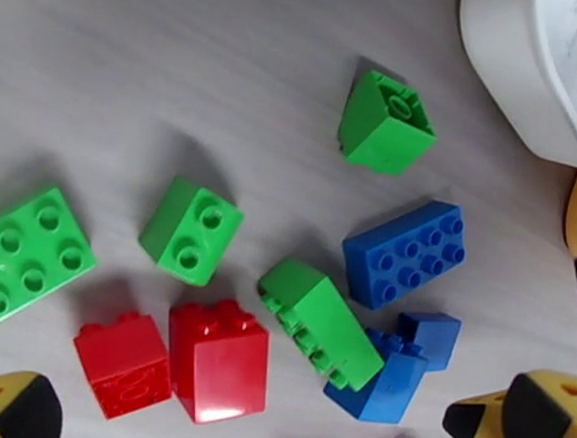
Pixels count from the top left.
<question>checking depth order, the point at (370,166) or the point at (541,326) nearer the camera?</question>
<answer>the point at (370,166)</answer>
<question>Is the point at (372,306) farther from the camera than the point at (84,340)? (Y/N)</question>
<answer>Y</answer>
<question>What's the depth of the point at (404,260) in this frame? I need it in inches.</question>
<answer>~9.9 inches</answer>
